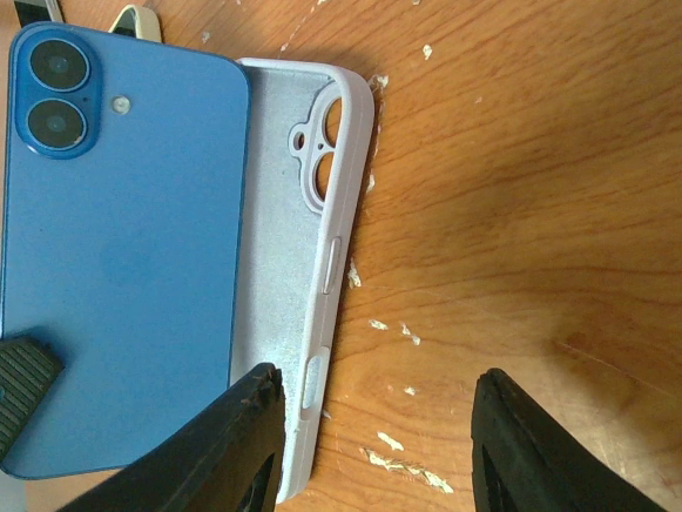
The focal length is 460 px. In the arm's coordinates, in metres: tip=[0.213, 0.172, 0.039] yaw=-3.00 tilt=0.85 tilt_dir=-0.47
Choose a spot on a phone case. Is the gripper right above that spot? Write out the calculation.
Phone case: pixel (296, 233)
Spot straight below the gripper: (467, 349)
Offset right in the image ≈ -0.065 m
Offset up in the image ≈ 0.028 m
Image right, in the arm's axes = (cos(yaw), sin(yaw)) = (cos(-3.00), sin(-3.00)) = (-0.990, -0.141)
Image up, in the arm's axes = (-sin(yaw), cos(yaw)) = (0.141, -0.990)
Move = offset right × image right + offset up × image up = -0.065 × (-0.990, -0.141) + 0.028 × (0.141, -0.990) = (0.068, -0.019) m
New position = tip + move = (0.213, 0.172) + (0.068, -0.019) = (0.281, 0.153) m
Length of the move = √(0.068² + (-0.019)²) = 0.071 m
Lined up (within 0.02 m)? 0.071 ≥ 0.02, so no
